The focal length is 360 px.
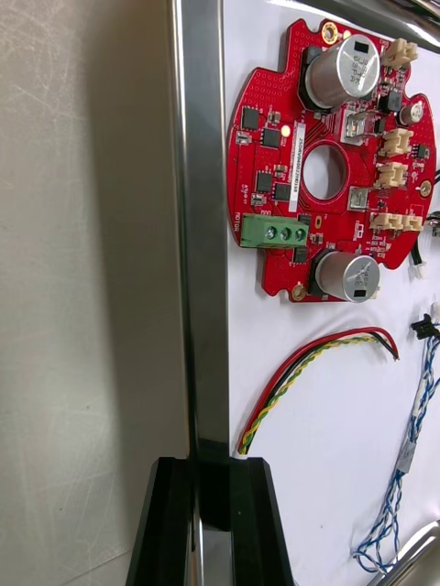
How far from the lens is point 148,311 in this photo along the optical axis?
4.73 inches

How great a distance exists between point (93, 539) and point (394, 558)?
222 millimetres

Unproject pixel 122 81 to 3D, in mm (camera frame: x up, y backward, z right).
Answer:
(60, -101, -25)

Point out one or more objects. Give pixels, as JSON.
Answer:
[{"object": "metal tray", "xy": [196, 228]}, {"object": "circuit board", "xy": [275, 165]}]

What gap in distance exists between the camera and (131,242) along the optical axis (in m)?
0.11

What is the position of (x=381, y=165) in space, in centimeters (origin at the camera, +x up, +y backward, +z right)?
(5.2, -14.6, 6.9)

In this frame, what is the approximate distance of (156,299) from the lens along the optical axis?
121 mm

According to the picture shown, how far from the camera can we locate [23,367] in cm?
10.4

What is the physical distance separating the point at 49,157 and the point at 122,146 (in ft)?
0.07

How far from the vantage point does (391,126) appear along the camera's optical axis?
0.14 m

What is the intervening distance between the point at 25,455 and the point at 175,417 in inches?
1.99

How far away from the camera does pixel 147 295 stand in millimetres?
119

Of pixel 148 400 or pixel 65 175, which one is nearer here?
pixel 65 175

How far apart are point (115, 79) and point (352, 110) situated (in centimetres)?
8.8

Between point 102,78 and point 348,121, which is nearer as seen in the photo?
point 102,78

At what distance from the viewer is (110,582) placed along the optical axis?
5.36 inches

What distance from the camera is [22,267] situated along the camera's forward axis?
98 millimetres
